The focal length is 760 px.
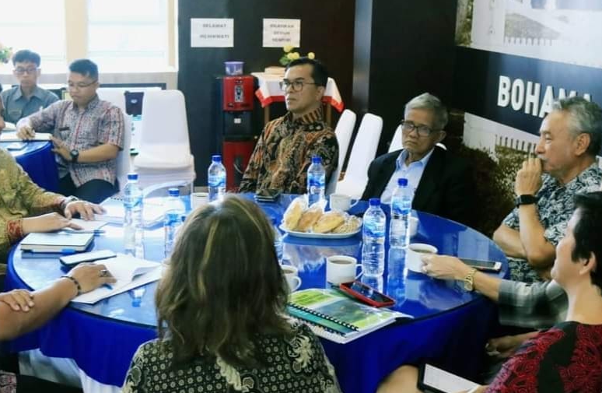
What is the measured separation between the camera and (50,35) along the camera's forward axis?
7.90 metres

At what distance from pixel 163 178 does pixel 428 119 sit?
2905mm

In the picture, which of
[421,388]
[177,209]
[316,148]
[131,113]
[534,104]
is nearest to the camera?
[421,388]

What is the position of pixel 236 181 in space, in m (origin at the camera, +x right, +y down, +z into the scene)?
(-0.62, -0.14, 7.22)

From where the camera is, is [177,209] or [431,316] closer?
[431,316]

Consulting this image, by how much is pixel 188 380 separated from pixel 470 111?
437 centimetres

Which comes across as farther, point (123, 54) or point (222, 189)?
point (123, 54)

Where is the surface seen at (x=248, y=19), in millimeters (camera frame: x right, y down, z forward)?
(-513, -1721, 7428)

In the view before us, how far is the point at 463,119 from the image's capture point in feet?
18.4

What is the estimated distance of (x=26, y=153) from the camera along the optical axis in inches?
172

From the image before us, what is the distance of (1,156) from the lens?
10.6 ft

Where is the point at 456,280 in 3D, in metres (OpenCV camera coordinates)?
(0.49, 0.27, 2.45)

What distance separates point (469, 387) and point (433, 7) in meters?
4.06

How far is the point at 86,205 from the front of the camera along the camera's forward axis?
10.2 feet

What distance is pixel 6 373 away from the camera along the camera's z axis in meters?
2.14

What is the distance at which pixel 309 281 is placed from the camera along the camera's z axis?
7.90 feet

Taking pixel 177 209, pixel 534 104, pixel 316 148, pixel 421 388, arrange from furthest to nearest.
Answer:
pixel 534 104 > pixel 316 148 > pixel 177 209 > pixel 421 388

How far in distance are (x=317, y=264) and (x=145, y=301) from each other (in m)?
0.64

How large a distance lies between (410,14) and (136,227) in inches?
134

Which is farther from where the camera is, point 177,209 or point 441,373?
point 177,209

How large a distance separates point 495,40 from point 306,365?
161 inches

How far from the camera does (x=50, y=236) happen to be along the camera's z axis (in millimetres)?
2732

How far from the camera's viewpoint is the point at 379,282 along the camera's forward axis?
2.44 m
